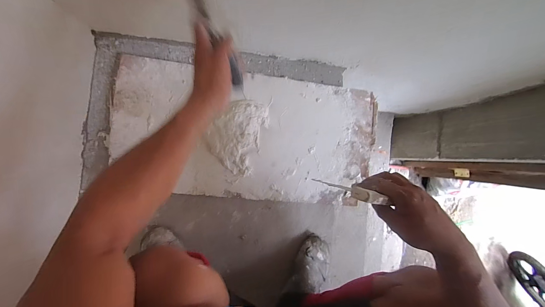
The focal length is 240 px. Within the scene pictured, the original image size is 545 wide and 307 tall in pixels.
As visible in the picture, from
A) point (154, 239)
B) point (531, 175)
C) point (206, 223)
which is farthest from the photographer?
point (531, 175)

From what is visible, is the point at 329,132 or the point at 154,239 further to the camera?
the point at 329,132

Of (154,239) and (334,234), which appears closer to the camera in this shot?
(154,239)

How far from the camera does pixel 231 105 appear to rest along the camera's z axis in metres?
0.667

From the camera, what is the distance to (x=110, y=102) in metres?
0.628

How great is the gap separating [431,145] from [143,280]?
4.552 feet

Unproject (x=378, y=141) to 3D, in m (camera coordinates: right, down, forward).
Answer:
(0.585, -0.063, 1.303)

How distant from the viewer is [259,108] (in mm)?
676

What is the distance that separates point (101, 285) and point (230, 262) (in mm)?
489

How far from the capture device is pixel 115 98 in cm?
63.0

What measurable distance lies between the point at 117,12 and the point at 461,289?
2.921ft

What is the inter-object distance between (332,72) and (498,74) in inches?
22.59

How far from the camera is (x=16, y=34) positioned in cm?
42.6

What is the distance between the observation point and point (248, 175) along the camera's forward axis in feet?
2.224

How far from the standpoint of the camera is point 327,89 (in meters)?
0.722

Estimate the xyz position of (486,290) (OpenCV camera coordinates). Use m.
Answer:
(0.283, 0.182, 0.313)

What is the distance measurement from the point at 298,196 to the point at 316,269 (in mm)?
211

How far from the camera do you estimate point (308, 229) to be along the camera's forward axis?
2.389ft

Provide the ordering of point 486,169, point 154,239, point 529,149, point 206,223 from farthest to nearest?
point 486,169 > point 529,149 > point 206,223 > point 154,239

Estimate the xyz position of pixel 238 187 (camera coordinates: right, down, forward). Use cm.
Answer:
(-9.7, 9.7, 67.4)

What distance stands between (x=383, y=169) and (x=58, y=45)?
134.6 centimetres

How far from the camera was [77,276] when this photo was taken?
241 mm

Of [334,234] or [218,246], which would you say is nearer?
[218,246]
